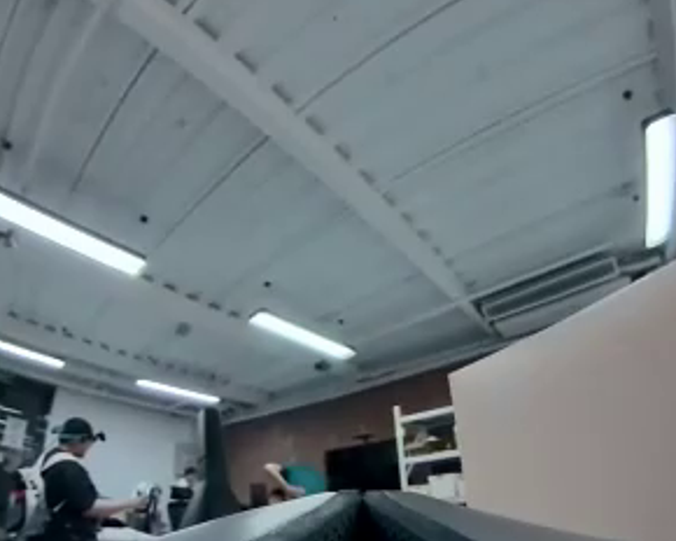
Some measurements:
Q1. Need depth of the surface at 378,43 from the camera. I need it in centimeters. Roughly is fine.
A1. The depth is 159 cm.

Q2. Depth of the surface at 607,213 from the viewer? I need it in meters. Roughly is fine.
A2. Its depth is about 2.52 m.

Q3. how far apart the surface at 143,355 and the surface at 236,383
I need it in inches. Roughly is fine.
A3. approx 58 in

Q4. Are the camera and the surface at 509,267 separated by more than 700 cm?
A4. no

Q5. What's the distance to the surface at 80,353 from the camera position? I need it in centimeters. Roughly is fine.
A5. Around 394 cm.

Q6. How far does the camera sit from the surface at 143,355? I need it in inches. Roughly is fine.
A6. I'd estimate 174 in.

